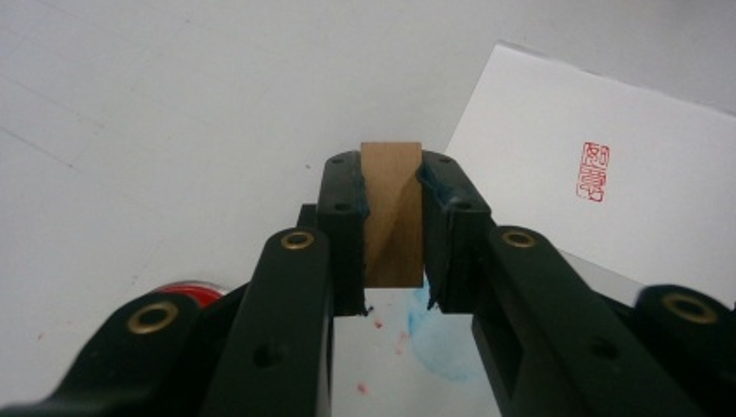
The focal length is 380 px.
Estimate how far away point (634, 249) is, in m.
0.18
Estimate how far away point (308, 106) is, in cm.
22.4
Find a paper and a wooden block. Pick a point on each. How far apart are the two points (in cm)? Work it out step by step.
Paper: at (594, 158), depth ≈ 19.6 cm
Wooden block: at (389, 160), depth ≈ 10.5 cm
Gap in the image plane ≈ 11.3 cm
Depth gap = 19.6 - 10.5 = 9.1 cm
Total distance = √(gap in the image plane² + depth gap²) = √(11.3² + 9.1²) = 14.5 cm
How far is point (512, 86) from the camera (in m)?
0.21
